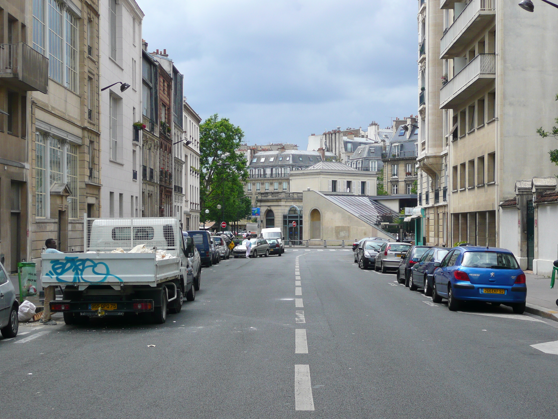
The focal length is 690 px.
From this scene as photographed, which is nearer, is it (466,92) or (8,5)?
(8,5)

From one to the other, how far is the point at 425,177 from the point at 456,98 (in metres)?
14.9

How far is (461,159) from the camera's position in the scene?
38.3 metres

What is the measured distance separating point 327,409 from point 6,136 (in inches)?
814

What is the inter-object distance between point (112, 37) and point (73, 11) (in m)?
8.94

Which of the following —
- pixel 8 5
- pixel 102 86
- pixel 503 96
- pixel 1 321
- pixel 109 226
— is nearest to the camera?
pixel 1 321

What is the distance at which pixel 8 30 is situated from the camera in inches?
951

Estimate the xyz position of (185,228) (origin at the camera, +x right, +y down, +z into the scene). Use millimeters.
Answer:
(-9732, 1937, 71433)

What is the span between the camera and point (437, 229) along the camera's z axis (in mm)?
45689

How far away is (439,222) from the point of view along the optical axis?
45283mm

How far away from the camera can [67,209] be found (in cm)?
3048

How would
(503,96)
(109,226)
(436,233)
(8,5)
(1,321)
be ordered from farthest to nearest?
(436,233)
(503,96)
(8,5)
(109,226)
(1,321)

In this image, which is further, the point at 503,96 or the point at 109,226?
the point at 503,96

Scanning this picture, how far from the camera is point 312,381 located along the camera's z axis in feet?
24.3

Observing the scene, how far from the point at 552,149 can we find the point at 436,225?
1551 cm

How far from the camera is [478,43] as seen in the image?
34.6 m

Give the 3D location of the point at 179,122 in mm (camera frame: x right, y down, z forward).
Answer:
(-9525, -8358, 65807)

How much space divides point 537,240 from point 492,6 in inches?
480

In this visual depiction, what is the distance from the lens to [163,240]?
49.9 feet

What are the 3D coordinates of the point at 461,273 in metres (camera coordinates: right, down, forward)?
(4.01, 1.41, 15.11)

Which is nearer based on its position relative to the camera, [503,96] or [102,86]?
[503,96]

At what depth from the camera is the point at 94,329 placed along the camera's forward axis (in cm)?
1203

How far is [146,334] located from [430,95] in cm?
3677
